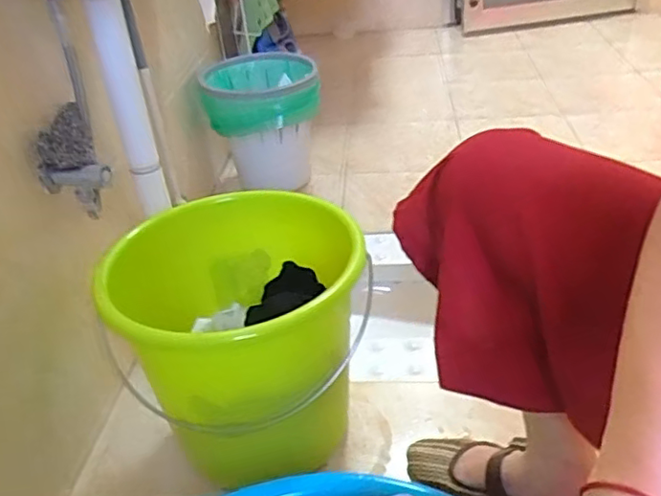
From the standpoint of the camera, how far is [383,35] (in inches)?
90.13

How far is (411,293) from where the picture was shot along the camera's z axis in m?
1.239

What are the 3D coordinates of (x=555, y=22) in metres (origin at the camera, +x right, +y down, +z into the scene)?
(0.868, -0.870, 2.323)

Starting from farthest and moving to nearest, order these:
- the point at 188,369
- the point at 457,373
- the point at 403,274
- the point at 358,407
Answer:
the point at 403,274
the point at 358,407
the point at 188,369
the point at 457,373

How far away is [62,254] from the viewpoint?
851mm

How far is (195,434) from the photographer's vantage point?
0.708 meters

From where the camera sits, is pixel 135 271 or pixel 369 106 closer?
pixel 135 271

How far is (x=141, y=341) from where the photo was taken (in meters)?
0.617

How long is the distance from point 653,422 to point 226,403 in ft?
1.561

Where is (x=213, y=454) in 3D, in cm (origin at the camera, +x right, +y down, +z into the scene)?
(-13.9, 24.6, 73.2)

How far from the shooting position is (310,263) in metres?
0.909

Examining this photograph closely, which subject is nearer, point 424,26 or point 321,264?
point 321,264

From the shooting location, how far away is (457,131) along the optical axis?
5.657 feet

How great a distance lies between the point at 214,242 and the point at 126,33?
330 millimetres

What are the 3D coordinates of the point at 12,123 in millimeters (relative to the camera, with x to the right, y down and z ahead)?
(-373, -147, 731)

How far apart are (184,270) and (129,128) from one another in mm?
267

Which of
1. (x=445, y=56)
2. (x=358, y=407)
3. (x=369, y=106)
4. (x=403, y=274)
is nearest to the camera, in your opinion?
(x=358, y=407)

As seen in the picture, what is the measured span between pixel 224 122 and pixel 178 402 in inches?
28.53

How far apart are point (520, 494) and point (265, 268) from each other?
1.480 feet

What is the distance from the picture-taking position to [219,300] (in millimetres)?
897

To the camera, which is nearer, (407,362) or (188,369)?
(188,369)

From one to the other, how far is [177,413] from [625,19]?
228.1cm

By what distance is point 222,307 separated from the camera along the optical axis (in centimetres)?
90.5
